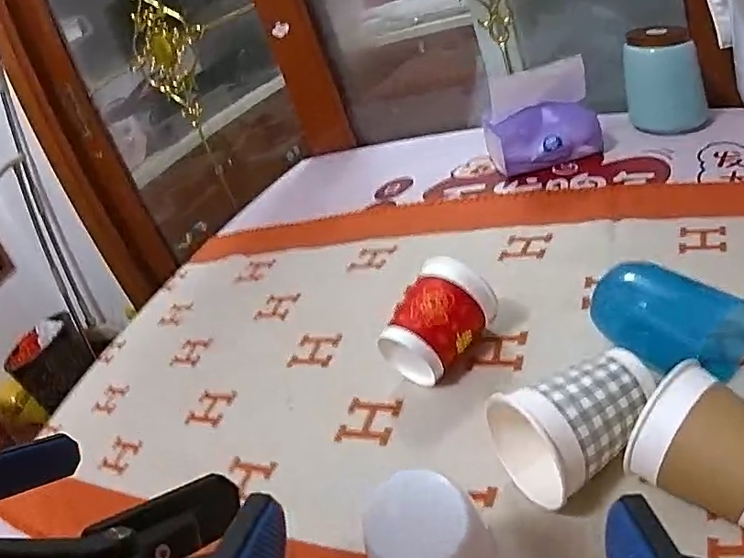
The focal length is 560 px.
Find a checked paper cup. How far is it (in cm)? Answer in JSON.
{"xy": [567, 424], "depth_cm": 28.2}
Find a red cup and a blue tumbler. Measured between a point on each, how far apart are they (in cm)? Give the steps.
Red cup: at (438, 319), depth ≈ 40.1 cm
Blue tumbler: at (673, 319), depth ≈ 33.1 cm
Difference in the image plane ≈ 14.8 cm
Depth difference = 40.1 - 33.1 = 7.0 cm
Straight-line distance = √(difference in the image plane² + depth difference²) = √(14.8² + 7.0²) = 16.4 cm
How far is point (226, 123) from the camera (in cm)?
105.8
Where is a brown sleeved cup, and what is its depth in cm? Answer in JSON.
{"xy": [718, 456], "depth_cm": 24.9}
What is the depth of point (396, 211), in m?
0.681
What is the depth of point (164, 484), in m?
0.421
